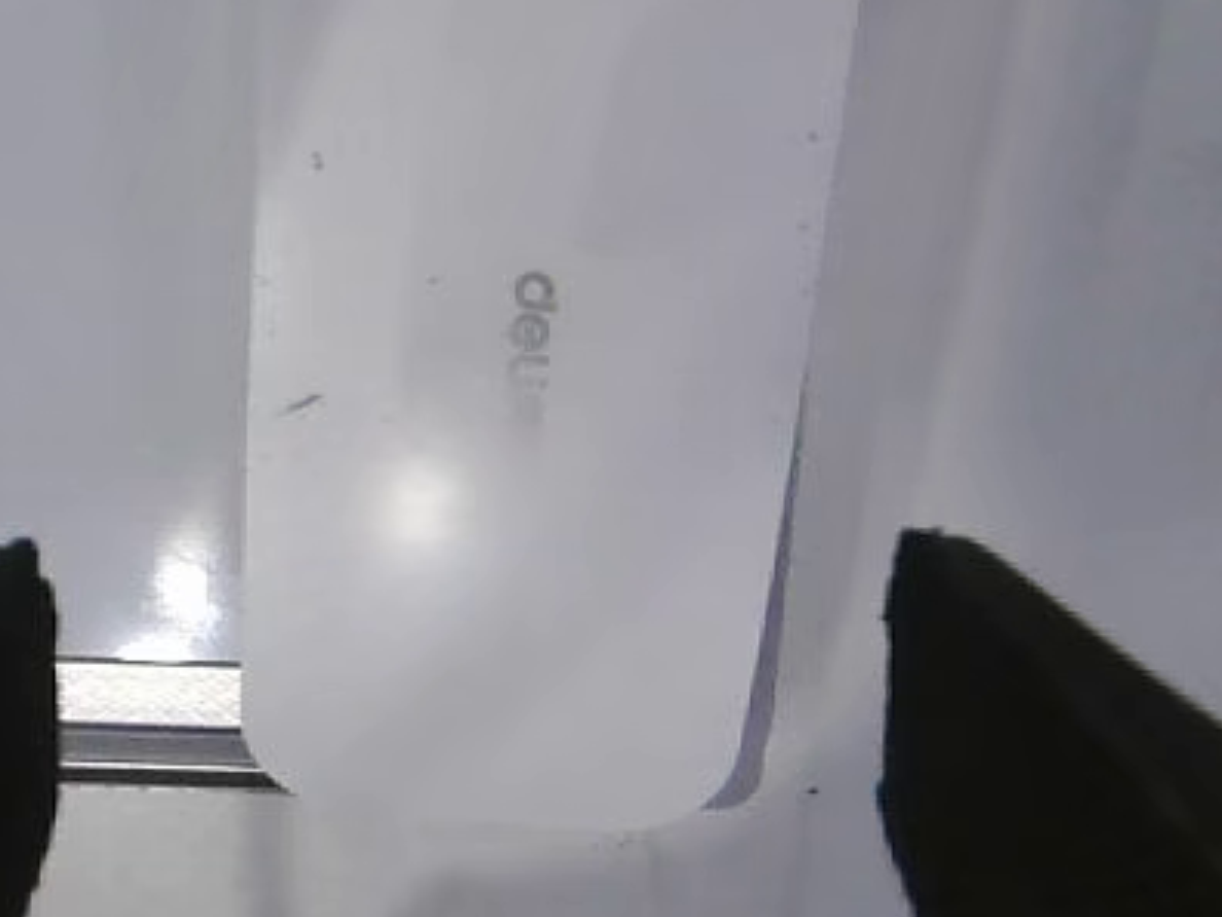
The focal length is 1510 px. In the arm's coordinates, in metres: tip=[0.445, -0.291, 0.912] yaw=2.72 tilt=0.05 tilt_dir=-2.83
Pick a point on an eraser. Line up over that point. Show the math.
Eraser: at (553, 251)
Where the gripper would land: (443, 373)
Error right in the image ≈ 0.011 m
Error up in the image ≈ 0.014 m
Image right, in the arm's axes = (cos(yaw), sin(yaw)) = (cos(2.72), sin(2.72)) = (-0.912, 0.409)
Image up, in the arm's axes = (-sin(yaw), cos(yaw)) = (-0.409, -0.912)
Move = error right · image right + error up · image up = 0.011 · (-0.912, 0.409) + 0.014 · (-0.409, -0.912) = (-0.016, -0.008) m
Goal = tip + move = (0.445, -0.291) + (-0.016, -0.008) = (0.429, -0.299) m
Distance to move = √((-0.016)² + (-0.008)²) = 0.018 m
Lined up to begin with (within 0.02 m)? 0.018 < 0.02, so yes
